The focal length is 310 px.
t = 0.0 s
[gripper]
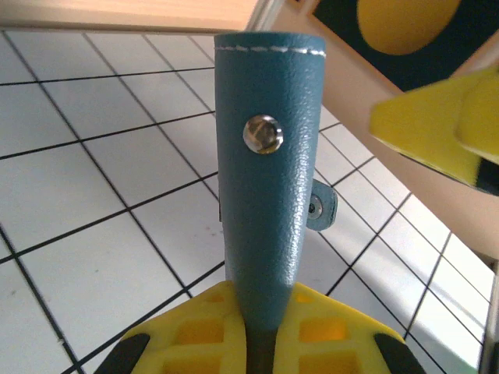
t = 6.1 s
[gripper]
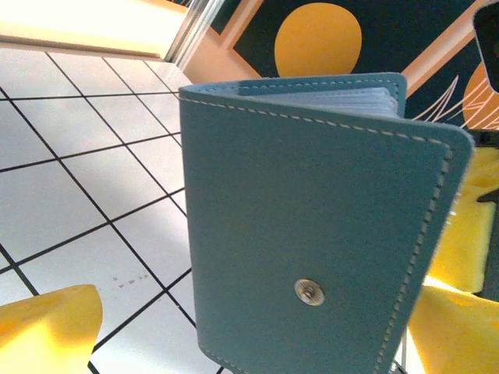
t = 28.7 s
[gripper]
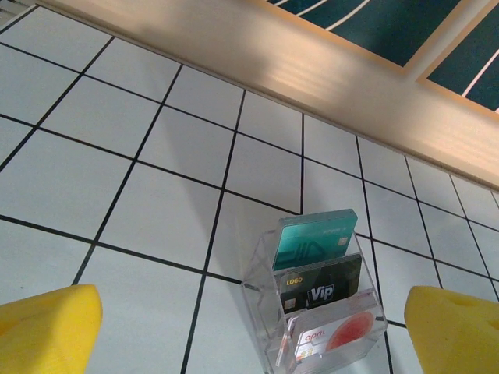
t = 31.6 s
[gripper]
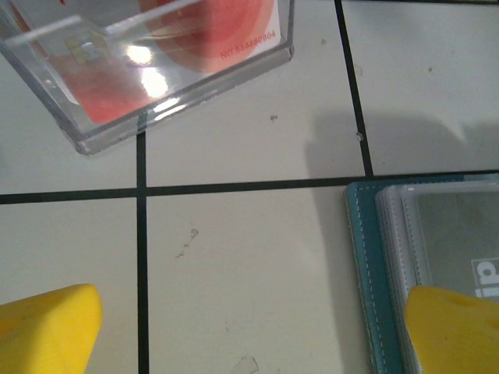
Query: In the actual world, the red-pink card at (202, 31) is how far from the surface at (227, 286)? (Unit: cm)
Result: 9.8 centimetres
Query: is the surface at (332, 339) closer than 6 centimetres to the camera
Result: no
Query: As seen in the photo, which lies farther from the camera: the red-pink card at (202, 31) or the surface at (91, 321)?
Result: The red-pink card at (202, 31) is further away.
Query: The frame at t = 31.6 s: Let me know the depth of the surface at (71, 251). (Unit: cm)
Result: Its depth is about 11.6 centimetres.
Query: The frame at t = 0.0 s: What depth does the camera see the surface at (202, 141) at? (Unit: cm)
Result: Estimated at 42.6 centimetres.
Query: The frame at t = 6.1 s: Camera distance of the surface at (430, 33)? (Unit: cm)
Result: I'd estimate 53.2 centimetres.
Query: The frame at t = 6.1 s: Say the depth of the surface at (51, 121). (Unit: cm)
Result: It's about 38.9 centimetres away.
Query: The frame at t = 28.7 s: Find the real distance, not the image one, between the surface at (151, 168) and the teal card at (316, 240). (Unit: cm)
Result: They're about 18.6 centimetres apart.
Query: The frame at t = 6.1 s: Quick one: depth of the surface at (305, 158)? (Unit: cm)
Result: Depth: 7.5 centimetres.
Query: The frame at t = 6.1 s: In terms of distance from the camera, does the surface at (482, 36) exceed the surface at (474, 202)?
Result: yes
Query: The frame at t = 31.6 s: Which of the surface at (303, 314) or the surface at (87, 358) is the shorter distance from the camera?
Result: It looks like the surface at (87, 358) is nearer.
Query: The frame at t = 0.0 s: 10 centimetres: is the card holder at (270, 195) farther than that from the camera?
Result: no
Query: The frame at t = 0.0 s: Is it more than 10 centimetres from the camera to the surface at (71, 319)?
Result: yes
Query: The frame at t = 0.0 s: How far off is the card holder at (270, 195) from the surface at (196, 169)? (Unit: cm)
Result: approx 34.1 centimetres
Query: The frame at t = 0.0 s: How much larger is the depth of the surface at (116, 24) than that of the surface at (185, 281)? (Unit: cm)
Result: Around 22.1 centimetres deeper.
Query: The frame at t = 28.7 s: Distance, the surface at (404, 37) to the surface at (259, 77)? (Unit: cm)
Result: Close to 21.4 centimetres.
